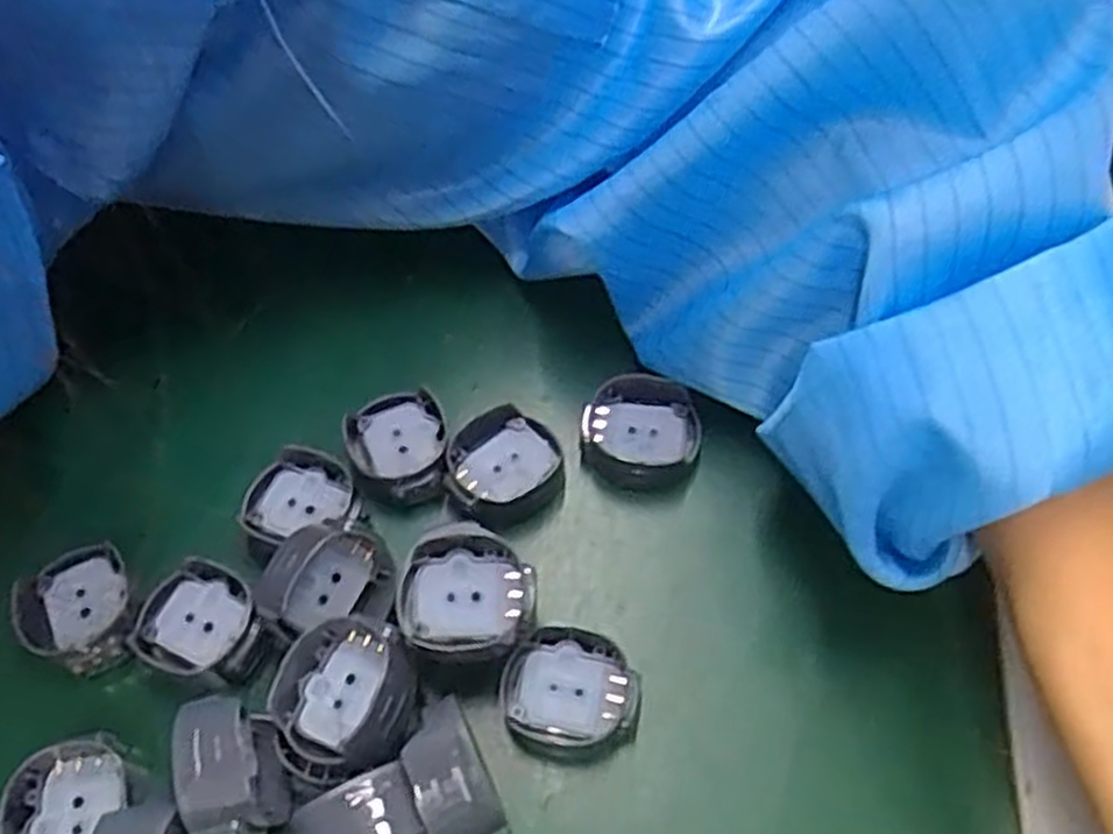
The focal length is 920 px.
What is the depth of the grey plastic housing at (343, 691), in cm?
18.8
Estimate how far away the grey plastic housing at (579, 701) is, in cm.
19.6
